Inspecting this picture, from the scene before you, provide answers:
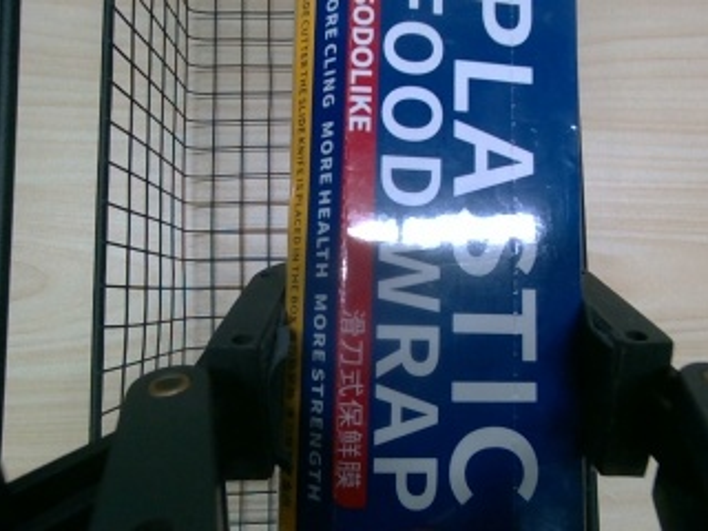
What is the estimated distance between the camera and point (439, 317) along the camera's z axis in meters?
0.080

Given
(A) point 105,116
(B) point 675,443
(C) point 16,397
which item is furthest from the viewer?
(C) point 16,397

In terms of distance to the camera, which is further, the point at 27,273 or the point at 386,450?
the point at 27,273

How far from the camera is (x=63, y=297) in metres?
0.226

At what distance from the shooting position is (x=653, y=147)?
0.227 m

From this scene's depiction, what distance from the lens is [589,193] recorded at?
0.226m

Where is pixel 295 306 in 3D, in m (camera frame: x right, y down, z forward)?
(-0.010, 0.007, 0.083)

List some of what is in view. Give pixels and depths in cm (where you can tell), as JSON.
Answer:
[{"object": "black wire basket", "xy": [178, 167]}, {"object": "long blue plastic-wrap box", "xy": [445, 266], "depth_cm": 8.1}]

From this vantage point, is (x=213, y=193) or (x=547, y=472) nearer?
(x=547, y=472)

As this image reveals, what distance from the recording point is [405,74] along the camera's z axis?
0.084 meters

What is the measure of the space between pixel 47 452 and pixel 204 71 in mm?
190

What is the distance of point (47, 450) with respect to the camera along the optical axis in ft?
0.730

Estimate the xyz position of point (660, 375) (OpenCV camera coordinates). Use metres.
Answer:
(0.047, 0.017, 0.071)

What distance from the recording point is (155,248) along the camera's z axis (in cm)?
22.5

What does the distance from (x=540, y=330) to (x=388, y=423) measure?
0.098 feet

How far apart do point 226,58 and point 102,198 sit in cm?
11.1

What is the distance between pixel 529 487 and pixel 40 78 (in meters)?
0.264

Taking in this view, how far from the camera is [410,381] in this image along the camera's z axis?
0.256 ft
